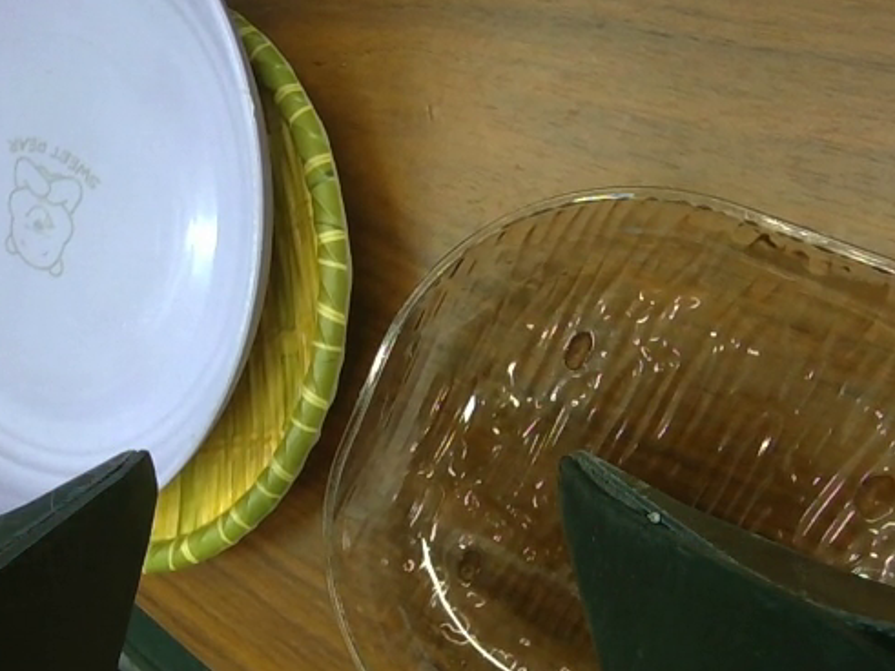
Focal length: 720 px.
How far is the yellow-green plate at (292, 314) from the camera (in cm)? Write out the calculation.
Real size ≈ 12.3 cm
Edge pixels: (230, 545), (302, 86)
Apparent size = sqrt((302 - 230)^2 + (545 - 86)^2) = 465 px
Distance from the camera = focal length * real size / apparent size = 720 * 12.3 / 465 = 19.0 cm
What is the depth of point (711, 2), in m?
0.152
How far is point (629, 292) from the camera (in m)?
0.162
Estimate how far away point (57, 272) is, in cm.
22.9
